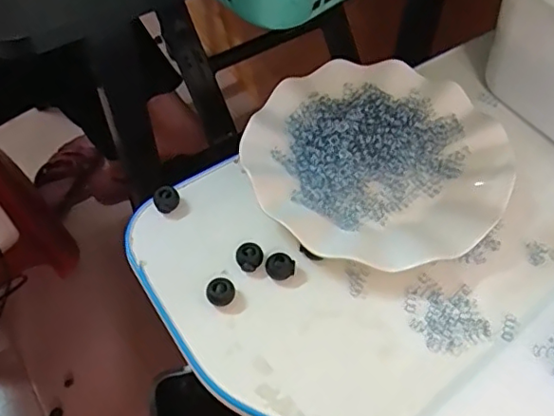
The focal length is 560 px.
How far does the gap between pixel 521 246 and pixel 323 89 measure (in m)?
0.187

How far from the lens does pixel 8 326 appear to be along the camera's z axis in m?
1.011

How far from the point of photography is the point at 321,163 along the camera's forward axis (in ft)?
1.331

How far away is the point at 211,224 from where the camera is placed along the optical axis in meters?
0.394

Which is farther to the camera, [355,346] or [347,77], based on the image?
[347,77]

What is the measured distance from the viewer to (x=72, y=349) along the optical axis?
3.305 feet

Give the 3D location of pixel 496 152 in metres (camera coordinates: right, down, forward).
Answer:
(0.159, -0.040, 0.408)

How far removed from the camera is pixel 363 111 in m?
0.421

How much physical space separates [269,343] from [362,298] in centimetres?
6.7

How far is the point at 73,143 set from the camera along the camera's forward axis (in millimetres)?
1257

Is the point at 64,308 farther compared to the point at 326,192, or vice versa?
the point at 64,308

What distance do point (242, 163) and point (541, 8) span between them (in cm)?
23.4

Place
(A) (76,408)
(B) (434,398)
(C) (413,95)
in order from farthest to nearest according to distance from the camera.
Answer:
(A) (76,408), (C) (413,95), (B) (434,398)

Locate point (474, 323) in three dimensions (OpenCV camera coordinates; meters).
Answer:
(0.124, 0.072, 0.351)

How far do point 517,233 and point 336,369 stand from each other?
16.4 centimetres

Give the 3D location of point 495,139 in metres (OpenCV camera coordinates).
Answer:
(0.160, -0.050, 0.412)

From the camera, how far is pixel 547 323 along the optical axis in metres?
0.343

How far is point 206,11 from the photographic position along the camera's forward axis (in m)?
1.308

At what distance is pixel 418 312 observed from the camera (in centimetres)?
35.5

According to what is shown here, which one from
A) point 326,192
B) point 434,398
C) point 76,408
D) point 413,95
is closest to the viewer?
point 434,398

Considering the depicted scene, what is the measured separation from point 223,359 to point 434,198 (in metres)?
0.187

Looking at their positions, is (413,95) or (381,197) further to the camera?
(413,95)
